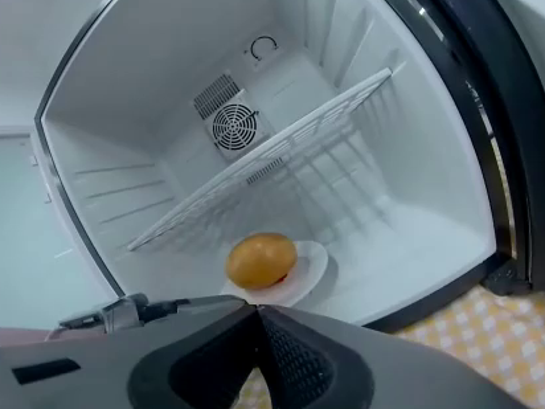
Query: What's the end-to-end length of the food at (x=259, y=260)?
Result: That's around 3.5 inches.
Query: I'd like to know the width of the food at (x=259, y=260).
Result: About 2.5 inches, judging by the image.
